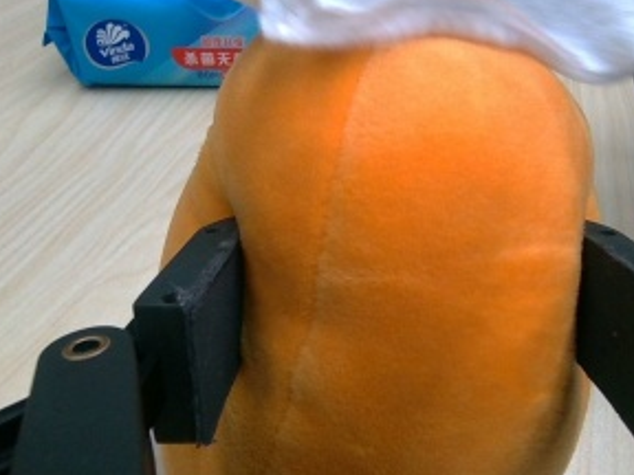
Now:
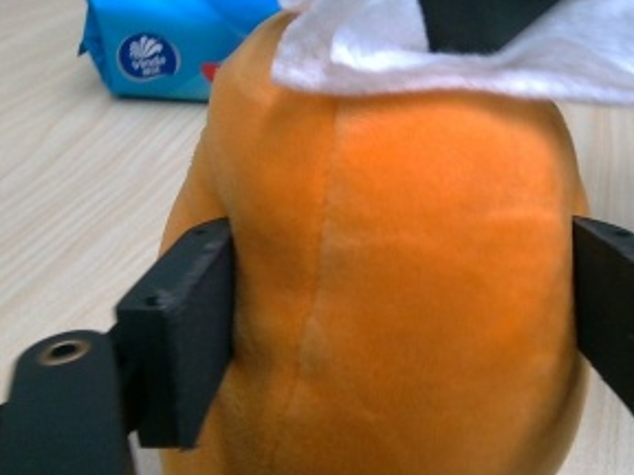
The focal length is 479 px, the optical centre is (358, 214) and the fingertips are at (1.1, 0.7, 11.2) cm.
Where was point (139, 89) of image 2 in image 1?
[109, 77]
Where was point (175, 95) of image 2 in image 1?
[146, 82]
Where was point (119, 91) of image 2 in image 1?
[89, 80]
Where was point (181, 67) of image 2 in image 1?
[150, 52]
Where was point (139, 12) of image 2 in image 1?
out of view
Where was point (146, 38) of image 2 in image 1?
[112, 25]
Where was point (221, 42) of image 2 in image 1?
[188, 26]
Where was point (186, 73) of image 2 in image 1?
[155, 59]
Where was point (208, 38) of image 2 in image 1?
[175, 22]
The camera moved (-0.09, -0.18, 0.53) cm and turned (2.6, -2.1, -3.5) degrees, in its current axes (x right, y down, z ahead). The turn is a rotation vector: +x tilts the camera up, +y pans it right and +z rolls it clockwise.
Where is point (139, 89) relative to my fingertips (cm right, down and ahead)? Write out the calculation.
Same point in image 1: (109, 77)
Lens distortion: small
Corrected for the turn = (109, 77) rotated by (-2.6, 2.1, 3.5) degrees = (142, 89)
Parallax in x = 142 − 139 = 3 px, too small to triangulate
Depth ≈ 29.4 cm
Right of the camera ≈ -13.6 cm
Down from the camera ≈ -7.8 cm
From the fingertips = (right, down, depth) − fingertips = (-13.6, -7.8, 29.4) − (1.1, 0.7, 11.2) = (-14.7, -8.5, 18.2) cm
Between the fingers? no
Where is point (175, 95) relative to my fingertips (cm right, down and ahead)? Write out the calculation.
Same point in image 1: (146, 82)
Lens distortion: small
Corrected for the turn = (146, 82) rotated by (-2.6, 2.1, 3.5) degrees = (177, 95)
Parallax in x = 177 − 175 = 2 px, too small to triangulate
Depth ≈ 29.8 cm
Right of the camera ≈ -11.5 cm
Down from the camera ≈ -7.5 cm
From the fingertips = (right, down, depth) − fingertips = (-11.5, -7.5, 29.8) − (1.1, 0.7, 11.2) = (-12.6, -8.2, 18.6) cm
Between the fingers? no
